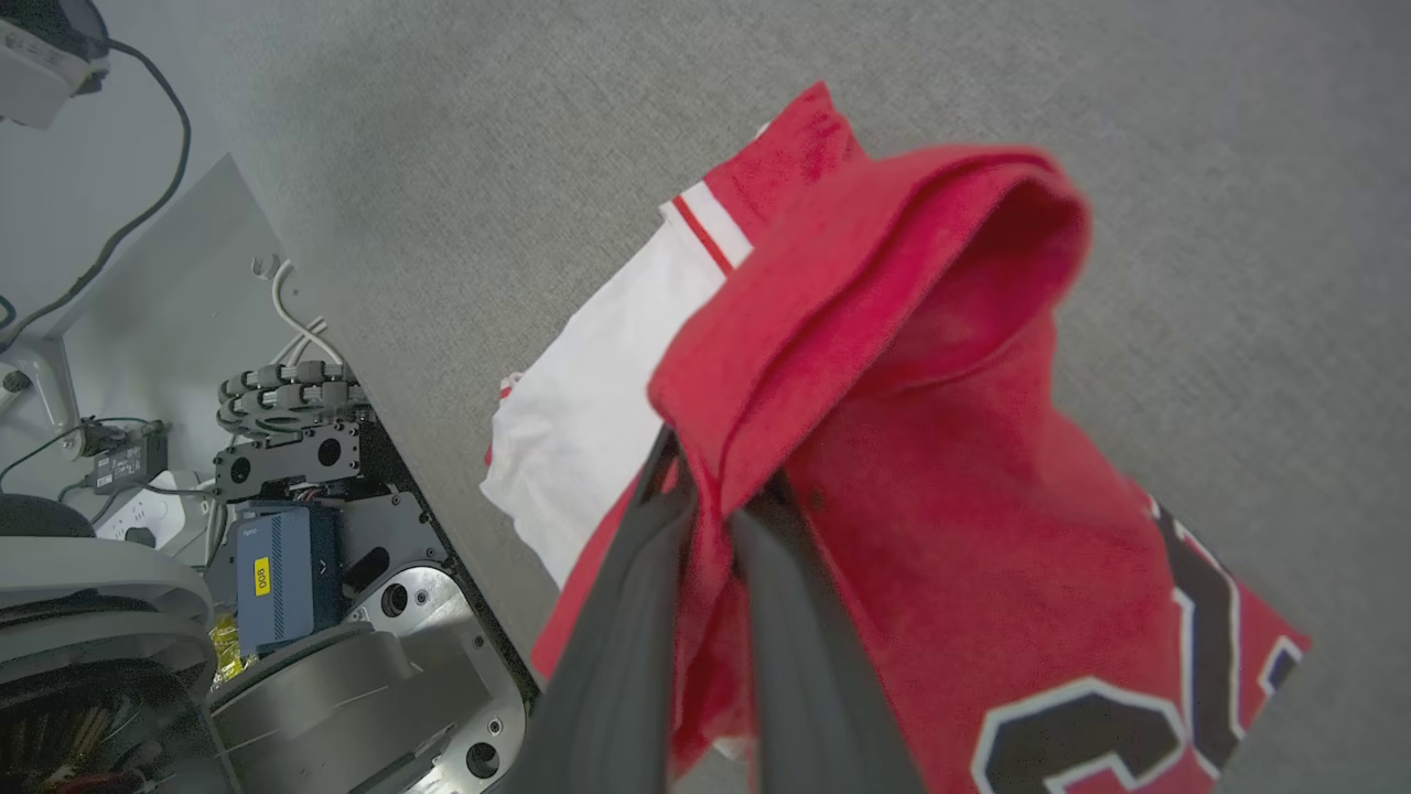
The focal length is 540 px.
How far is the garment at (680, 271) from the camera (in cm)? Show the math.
Real size ≈ 17.5 cm
Edge pixels: (510, 515), (806, 91)
Size in pixels = √((806 - 510)² + (515 - 91)²) = 517 px
Distance = focal length × real size / size in pixels = 540 × 17.5 / 517 = 18.3 cm
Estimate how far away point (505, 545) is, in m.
0.213
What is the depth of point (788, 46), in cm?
20.6
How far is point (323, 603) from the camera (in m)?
0.444
